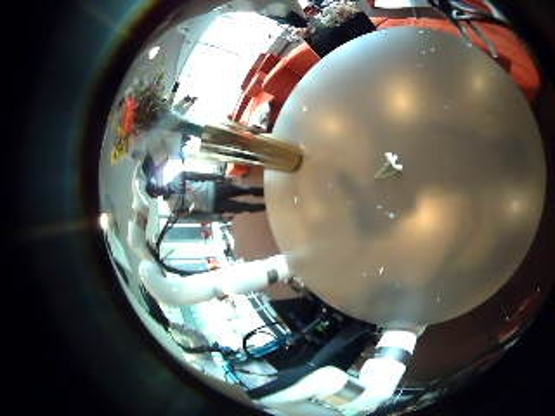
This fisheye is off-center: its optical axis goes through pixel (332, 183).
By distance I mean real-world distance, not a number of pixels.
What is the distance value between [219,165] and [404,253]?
4.888 m

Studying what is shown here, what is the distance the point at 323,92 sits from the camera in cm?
37.0

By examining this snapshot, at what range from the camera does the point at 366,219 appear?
0.255m

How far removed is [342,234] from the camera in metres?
0.286

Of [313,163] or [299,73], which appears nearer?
[313,163]

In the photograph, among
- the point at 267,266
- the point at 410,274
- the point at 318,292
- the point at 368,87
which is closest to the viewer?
the point at 410,274

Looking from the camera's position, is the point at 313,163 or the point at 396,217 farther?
the point at 313,163

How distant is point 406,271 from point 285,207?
15.35 inches

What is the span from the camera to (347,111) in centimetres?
30.7

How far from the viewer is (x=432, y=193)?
18.7 centimetres

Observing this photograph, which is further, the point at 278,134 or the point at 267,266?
the point at 278,134

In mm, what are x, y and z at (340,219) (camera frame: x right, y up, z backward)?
(18, -83, -292)

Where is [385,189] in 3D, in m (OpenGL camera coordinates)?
(0.101, -0.013, -0.238)

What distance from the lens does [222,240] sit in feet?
10.712

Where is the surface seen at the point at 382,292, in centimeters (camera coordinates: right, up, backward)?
(10.4, -23.0, -21.2)

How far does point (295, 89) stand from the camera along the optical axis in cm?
48.0

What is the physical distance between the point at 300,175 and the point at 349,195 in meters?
0.177

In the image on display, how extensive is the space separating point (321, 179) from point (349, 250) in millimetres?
186

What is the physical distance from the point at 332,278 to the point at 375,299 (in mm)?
120

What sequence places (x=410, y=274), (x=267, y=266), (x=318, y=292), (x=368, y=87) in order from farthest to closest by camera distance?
(x=267, y=266) → (x=318, y=292) → (x=368, y=87) → (x=410, y=274)

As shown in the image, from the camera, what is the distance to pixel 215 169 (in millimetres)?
3219

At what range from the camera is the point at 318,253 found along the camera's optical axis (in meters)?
0.322

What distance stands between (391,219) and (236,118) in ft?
14.252
